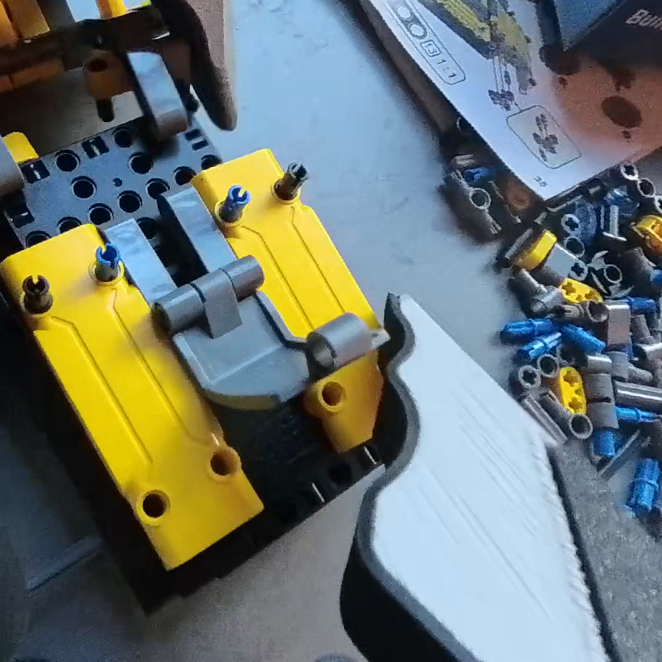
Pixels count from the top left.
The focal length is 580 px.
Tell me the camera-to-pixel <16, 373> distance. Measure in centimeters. Depth: 12.7 cm.
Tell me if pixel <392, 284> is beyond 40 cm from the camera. Nope.
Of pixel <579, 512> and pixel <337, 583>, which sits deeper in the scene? It would be pixel <337, 583>.
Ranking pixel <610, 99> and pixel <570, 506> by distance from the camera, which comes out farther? That would be pixel <610, 99>.
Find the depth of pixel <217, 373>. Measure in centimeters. It's roughly 11.7 cm from the lens.
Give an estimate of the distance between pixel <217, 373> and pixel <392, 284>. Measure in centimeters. Around 8.5 cm.
